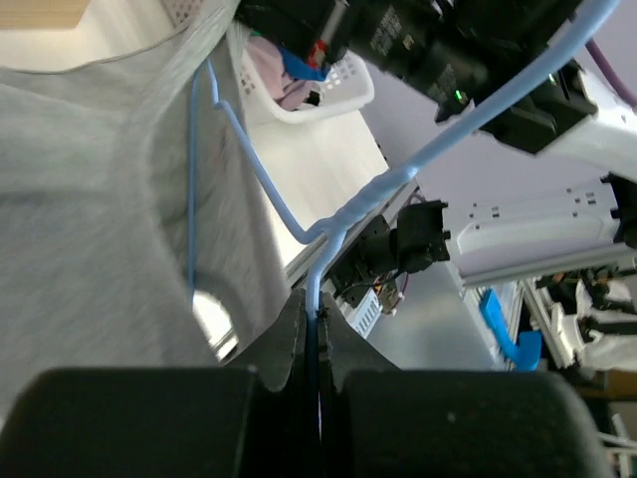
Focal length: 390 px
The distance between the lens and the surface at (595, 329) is 127.7 cm.
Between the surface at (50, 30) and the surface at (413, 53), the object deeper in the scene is the surface at (50, 30).
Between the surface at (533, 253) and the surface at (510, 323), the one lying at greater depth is the surface at (510, 323).
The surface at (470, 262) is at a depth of 90.0 cm.
